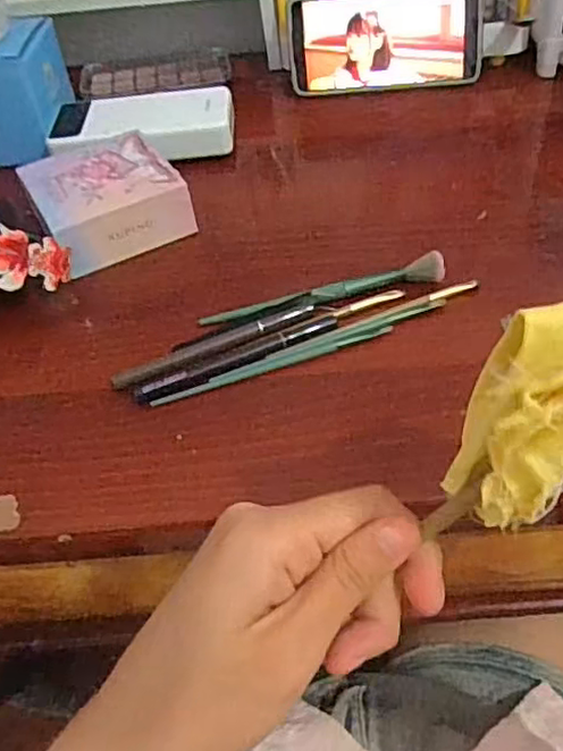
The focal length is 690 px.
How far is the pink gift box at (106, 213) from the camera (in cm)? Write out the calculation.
Edge pixels: (44, 228), (181, 176)
Physical size ≈ 10.5 cm
Apparent size = √((181 - 44)² + (228 - 176)²) = 147 px
Distance from the camera = focal length × physical size / apparent size = 690 × 10.5 / 147 = 49.3 cm
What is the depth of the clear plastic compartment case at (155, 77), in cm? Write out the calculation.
Edge pixels: (78, 83), (231, 66)
Physical size ≈ 14.6 cm
Apparent size = √((231 - 78)² + (83 - 66)²) = 154 px
Distance from the camera = focal length × physical size / apparent size = 690 × 14.6 / 154 = 65.4 cm
